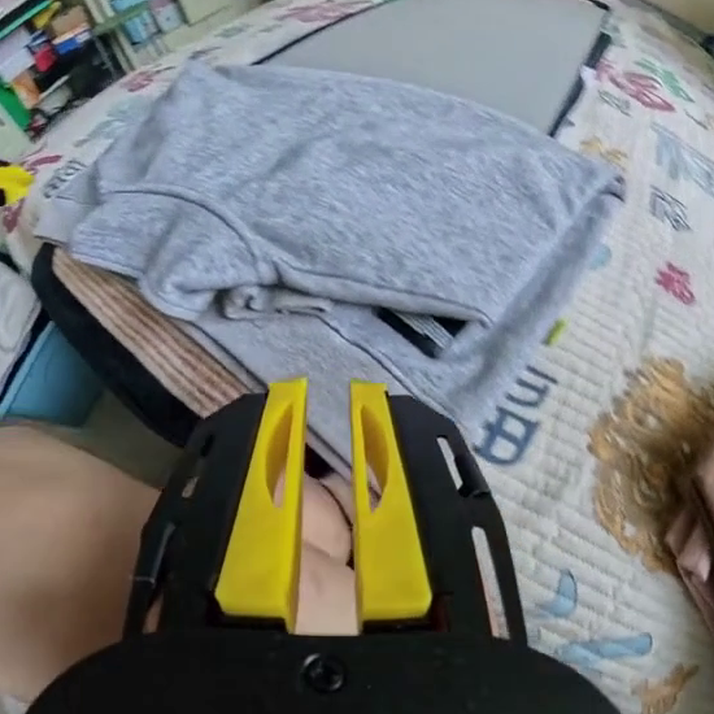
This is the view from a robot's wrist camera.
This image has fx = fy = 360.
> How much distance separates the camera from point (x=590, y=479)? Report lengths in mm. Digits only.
310
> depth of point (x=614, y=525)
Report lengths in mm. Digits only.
290
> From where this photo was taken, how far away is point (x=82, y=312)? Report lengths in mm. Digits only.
461
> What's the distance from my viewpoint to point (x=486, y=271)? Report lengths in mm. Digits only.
349
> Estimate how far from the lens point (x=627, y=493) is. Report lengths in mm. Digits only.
300
